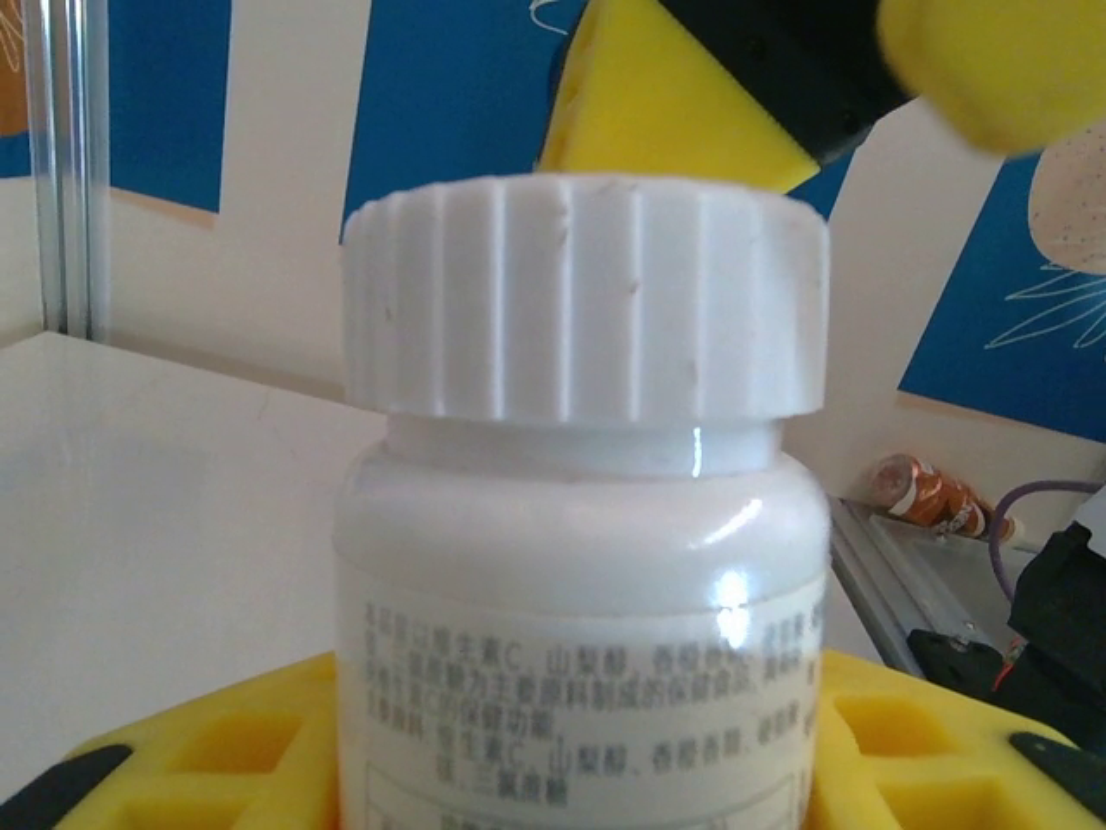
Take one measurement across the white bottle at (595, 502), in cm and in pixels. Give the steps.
True size ≈ 4.0 cm
Edge pixels: (339, 502), (825, 502)
Size in pixels = 825 - 339 = 486 px
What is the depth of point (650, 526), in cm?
4.5
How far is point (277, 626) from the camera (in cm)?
35.8
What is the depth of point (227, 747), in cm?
6.7
